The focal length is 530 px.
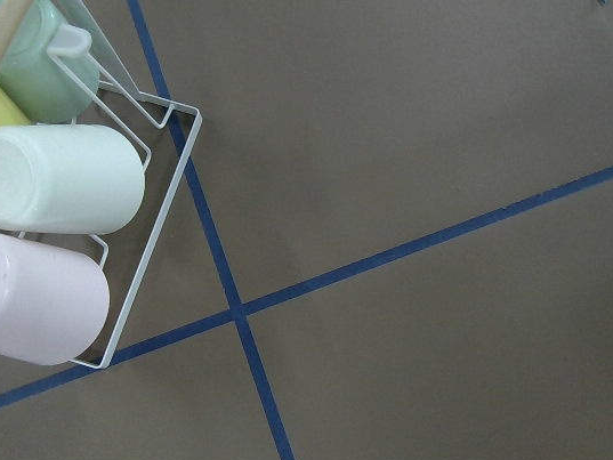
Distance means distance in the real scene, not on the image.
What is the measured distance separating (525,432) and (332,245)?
203mm

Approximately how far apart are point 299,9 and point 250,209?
7.62 inches

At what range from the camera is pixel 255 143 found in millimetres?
458

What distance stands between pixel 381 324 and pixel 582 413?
0.164 metres

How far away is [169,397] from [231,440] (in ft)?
0.189

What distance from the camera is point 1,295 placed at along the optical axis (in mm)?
268

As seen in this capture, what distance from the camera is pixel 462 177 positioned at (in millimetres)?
447

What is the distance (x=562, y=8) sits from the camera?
0.484 metres

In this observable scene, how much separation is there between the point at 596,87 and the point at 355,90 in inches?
8.24

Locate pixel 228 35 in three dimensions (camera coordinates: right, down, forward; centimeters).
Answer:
(-7.0, -17.6, 48.4)

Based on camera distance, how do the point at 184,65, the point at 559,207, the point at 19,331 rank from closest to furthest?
the point at 19,331, the point at 559,207, the point at 184,65

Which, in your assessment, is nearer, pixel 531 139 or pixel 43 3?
pixel 43 3

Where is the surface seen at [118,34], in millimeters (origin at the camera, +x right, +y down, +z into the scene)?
(-172, -178, 486)

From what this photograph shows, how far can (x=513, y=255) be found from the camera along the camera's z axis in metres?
0.430

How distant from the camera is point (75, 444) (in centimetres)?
40.1

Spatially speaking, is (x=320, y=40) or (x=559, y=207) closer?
(x=559, y=207)

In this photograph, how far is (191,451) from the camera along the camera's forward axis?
0.399 m

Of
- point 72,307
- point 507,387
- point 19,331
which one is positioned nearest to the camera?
point 19,331

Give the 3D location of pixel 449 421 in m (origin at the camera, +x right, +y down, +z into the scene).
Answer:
(0.108, 0.146, 0.400)

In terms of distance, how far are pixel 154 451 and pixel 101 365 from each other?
7.7 centimetres

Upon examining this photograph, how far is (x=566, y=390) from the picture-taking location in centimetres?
40.4

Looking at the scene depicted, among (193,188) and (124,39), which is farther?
(124,39)

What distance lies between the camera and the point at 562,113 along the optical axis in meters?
0.459
